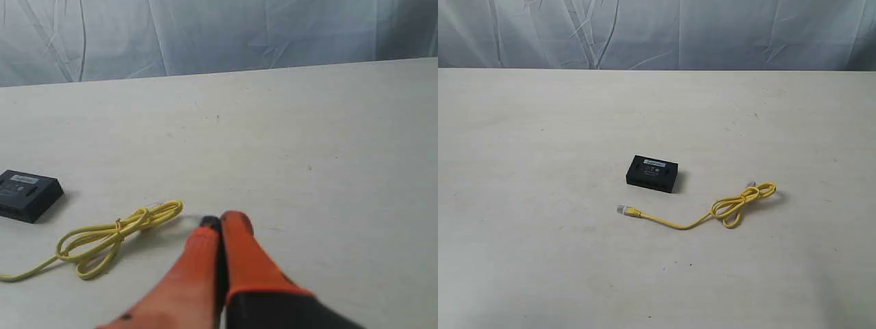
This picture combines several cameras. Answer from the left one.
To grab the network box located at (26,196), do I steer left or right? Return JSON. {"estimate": "left"}
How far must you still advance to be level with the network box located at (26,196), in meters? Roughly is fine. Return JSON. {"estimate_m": 0.25}
